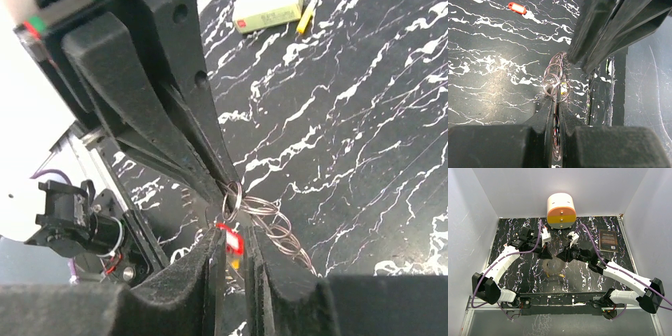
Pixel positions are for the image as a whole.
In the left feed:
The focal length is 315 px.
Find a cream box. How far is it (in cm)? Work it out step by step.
Pixel: (264, 12)
Opposite edges: (232, 14), (302, 14)
Size in pixels = 302 - 232 = 70 px
Actual size: about 11.6 cm
Distance from the camera = focal length * actual size / size in pixels = 315 * 11.6 / 70 = 52.2 cm
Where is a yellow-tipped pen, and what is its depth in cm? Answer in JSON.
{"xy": [307, 15], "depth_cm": 48.7}
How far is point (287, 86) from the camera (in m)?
0.47
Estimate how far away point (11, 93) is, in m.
0.58
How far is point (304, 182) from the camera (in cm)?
40.4
